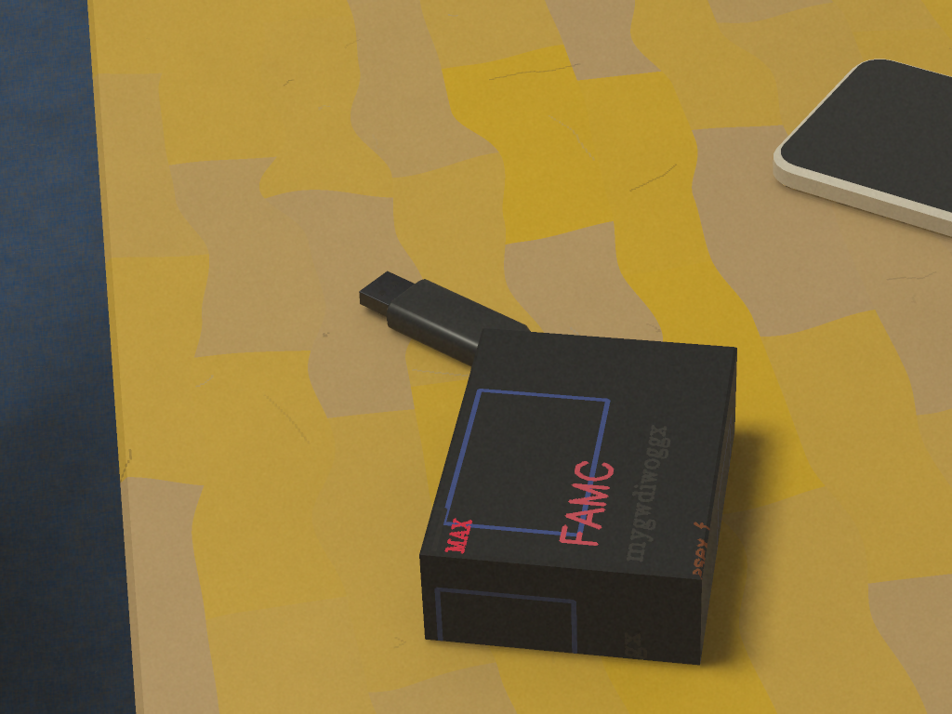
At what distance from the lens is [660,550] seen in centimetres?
59.4

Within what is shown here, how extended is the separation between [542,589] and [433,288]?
0.444ft

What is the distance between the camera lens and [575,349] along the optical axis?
654 millimetres

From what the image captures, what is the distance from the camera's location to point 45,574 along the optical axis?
182.1 centimetres

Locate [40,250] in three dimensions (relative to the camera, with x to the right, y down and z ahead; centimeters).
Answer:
(-35.4, -8.6, 213.0)

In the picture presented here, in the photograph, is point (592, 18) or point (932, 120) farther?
point (592, 18)

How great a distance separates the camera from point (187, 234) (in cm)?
74.9

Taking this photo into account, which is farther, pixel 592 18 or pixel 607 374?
pixel 592 18

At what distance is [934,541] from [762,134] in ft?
0.603

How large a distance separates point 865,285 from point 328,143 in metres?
0.170

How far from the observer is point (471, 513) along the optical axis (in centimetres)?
60.6

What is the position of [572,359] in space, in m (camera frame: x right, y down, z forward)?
(0.024, 0.001, 0.651)

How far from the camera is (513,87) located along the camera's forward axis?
2.641 ft

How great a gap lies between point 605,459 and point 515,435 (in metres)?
0.023

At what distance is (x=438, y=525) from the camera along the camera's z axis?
0.603 meters

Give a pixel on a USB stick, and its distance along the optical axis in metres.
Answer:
(434, 314), 0.700 metres

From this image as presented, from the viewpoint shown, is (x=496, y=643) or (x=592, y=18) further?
(x=592, y=18)

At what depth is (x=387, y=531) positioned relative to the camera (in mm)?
645
